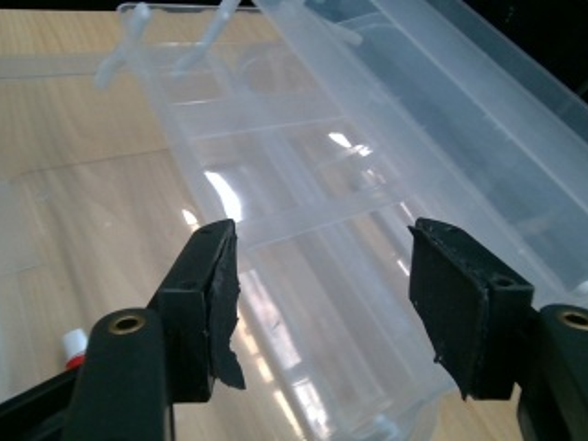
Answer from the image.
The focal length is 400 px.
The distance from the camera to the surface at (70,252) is 30 centimeters.
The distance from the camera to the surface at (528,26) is 144 centimeters.
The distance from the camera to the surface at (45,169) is 34 centimeters.
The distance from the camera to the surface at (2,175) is 32 centimeters.
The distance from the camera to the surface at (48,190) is 33 centimeters.
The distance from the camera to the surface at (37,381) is 25 centimeters.
